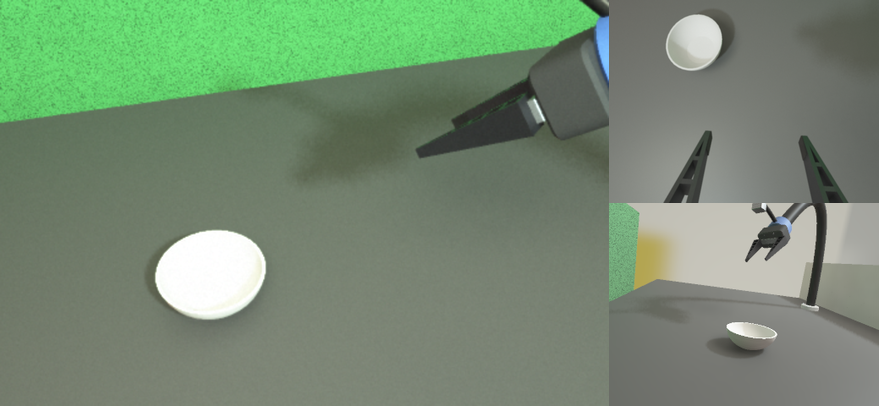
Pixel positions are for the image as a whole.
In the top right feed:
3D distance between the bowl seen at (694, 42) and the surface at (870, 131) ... 36.2 centimeters
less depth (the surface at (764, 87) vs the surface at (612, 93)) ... the surface at (764, 87)
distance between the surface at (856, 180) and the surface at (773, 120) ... 16.2 centimeters
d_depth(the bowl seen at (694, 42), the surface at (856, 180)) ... 8.0 centimeters
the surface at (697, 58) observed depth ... 35.6 centimeters
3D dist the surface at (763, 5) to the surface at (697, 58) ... 17.2 centimeters
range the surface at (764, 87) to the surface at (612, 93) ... 32.8 centimeters
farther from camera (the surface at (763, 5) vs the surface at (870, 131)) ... the surface at (763, 5)
